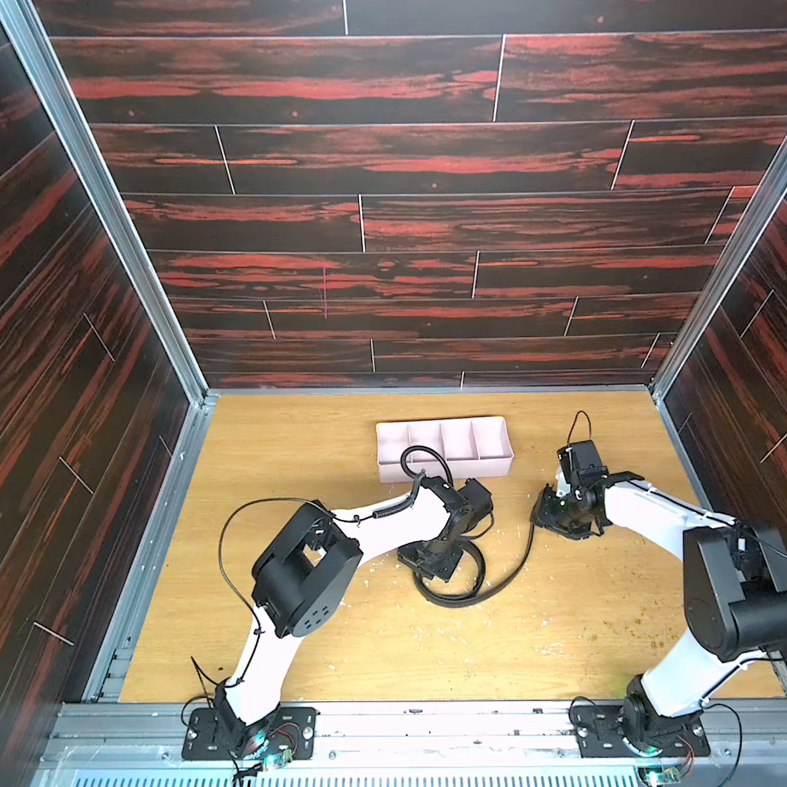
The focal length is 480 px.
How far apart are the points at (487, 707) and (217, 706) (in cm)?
41.8
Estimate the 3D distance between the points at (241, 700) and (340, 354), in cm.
76.4
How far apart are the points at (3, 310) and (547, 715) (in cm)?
101.3
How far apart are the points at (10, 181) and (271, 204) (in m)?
0.379
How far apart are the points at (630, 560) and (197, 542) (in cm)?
85.6
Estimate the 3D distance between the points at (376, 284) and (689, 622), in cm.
79.7
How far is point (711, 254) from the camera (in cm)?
96.8
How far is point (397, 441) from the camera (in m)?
1.116
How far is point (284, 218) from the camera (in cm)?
89.9
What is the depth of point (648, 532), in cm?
60.5
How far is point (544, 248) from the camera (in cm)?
94.7
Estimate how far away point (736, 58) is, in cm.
71.5
